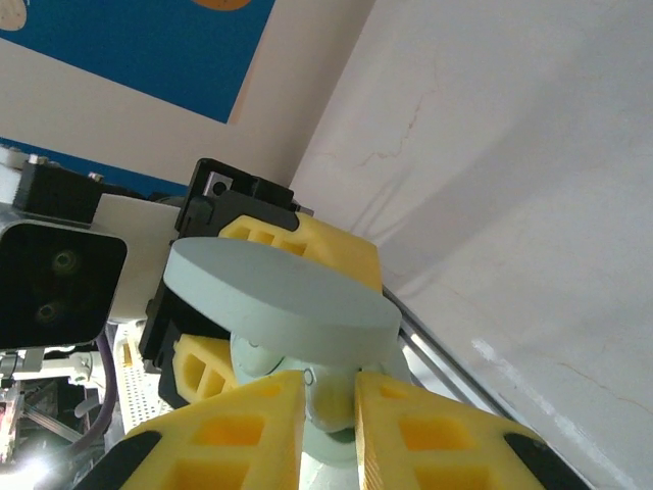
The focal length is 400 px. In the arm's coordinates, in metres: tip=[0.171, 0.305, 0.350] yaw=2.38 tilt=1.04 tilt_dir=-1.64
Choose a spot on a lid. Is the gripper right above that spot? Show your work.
Lid: at (281, 296)
Where the gripper would land: (645, 364)
Offset right in the image ~ 0.012 m (as if seen from straight overhead; perspective puts the point's pixel left of the landing spot)
Offset up in the image ~ 0.018 m
Image right, in the arm's axes = (cos(yaw), sin(yaw)) = (cos(2.38), sin(2.38)) = (-0.724, 0.690)
Image up, in the arm's axes = (-sin(yaw), cos(yaw)) = (-0.690, -0.724)
Move = offset right * image right + offset up * image up = 0.012 * (-0.724, 0.690) + 0.018 * (-0.690, -0.724) = (-0.021, -0.005) m
Target = tip + move = (0.171, 0.305) + (-0.021, -0.005) = (0.150, 0.300) m
Length of the move = sqrt((-0.021)**2 + (-0.005)**2) = 0.022 m
Lined up (within 0.02 m)? 0.022 >= 0.02, so no
